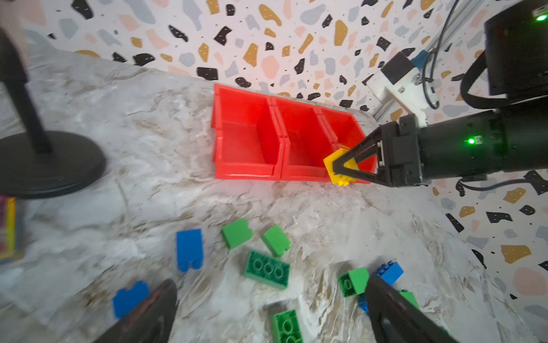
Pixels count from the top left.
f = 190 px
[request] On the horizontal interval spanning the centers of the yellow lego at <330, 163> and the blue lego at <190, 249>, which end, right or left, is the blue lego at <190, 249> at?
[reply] left
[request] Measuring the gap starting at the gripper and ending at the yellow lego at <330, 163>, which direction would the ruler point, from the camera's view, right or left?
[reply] right
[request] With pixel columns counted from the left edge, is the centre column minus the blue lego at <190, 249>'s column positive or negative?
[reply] positive
